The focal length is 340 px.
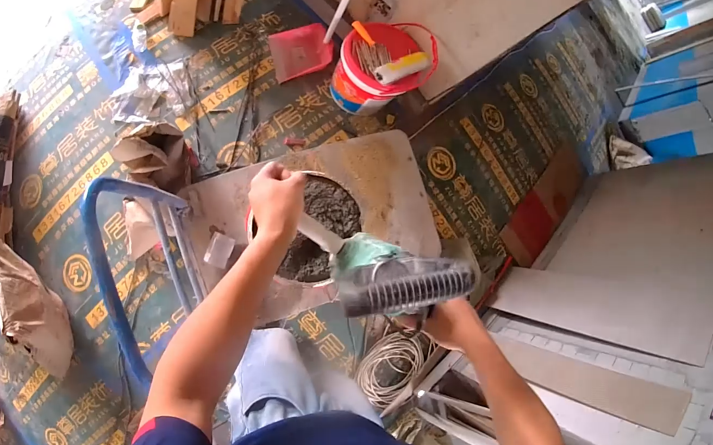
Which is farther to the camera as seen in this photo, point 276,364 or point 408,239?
point 408,239

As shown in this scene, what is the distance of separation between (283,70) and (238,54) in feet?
0.75

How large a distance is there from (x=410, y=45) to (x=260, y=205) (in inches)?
42.92

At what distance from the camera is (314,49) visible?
1404mm

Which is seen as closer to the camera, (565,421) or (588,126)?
(565,421)

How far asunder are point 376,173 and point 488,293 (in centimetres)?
82.6

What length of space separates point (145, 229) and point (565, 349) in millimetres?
1749

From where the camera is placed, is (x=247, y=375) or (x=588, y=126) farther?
(x=588, y=126)

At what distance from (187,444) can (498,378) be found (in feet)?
1.25

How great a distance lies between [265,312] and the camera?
1.16 metres

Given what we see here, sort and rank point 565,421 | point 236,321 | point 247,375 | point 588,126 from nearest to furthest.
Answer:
1. point 236,321
2. point 247,375
3. point 565,421
4. point 588,126

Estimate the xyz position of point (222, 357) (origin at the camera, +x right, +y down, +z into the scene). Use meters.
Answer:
(-0.150, 0.152, 0.334)

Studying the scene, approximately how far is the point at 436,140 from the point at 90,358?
1.93m

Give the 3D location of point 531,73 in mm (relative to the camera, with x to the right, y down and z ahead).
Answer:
(1194, -1018, 1876)

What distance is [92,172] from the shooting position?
43.44 inches

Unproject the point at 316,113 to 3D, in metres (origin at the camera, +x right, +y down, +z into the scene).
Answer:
(-0.170, -0.481, 1.408)

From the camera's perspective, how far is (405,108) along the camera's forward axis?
57.71 inches

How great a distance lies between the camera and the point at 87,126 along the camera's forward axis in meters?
1.10

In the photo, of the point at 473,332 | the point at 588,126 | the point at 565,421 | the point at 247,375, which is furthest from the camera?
the point at 588,126

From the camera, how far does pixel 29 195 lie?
955 mm

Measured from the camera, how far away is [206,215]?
1121 mm

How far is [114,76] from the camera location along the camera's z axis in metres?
1.15

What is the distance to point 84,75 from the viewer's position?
43.54 inches
